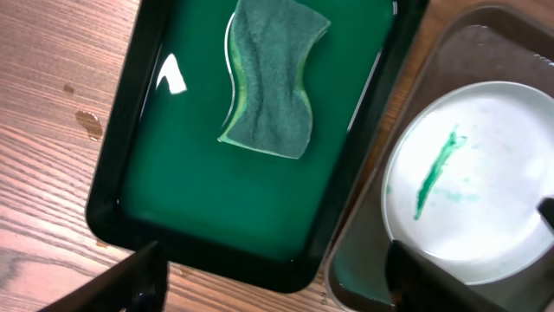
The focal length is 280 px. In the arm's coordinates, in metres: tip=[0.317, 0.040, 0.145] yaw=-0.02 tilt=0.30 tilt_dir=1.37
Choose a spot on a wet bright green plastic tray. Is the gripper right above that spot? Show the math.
Wet bright green plastic tray: pixel (239, 207)
Going straight down, the gripper lands at: (266, 167)
Offset right in the picture ≈ -0.024 m
Offset up in the picture ≈ -0.037 m
Picture right, in the arm's axes = (cos(yaw), sin(yaw)) = (cos(-0.02), sin(-0.02)) = (1.000, -0.020)
Picture up, in the arm's axes = (-sin(yaw), cos(yaw)) = (0.020, 1.000)
Move = offset right × picture right + offset up × picture up = -0.024 × (1.000, -0.020) + (-0.037) × (0.020, 1.000) = (-0.025, -0.037) m
Goal = tip + move = (0.317, 0.040) + (-0.025, -0.037) = (0.292, 0.003) m
Distance to move = √((-0.025)² + (-0.037)²) = 0.045 m
Lined up (within 0.02 m)? 0.045 ≥ 0.02, so no
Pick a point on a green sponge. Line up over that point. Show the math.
Green sponge: pixel (278, 27)
Going straight down, the gripper lands at: (266, 167)
Offset right in the picture ≈ 0.007 m
Offset up in the picture ≈ 0.107 m
Picture right, in the arm's axes = (cos(yaw), sin(yaw)) = (cos(-0.02), sin(-0.02)) = (1.000, -0.020)
Picture up, in the arm's axes = (-sin(yaw), cos(yaw)) = (0.020, 1.000)
Move = offset right × picture right + offset up × picture up = 0.007 × (1.000, -0.020) + 0.107 × (0.020, 1.000) = (0.009, 0.107) m
Goal = tip + move = (0.317, 0.040) + (0.009, 0.107) = (0.326, 0.147) m
Distance to move = √(0.009² + 0.107²) = 0.107 m
Lined up before moving (within 0.02 m)? 0.107 ≥ 0.02, so no
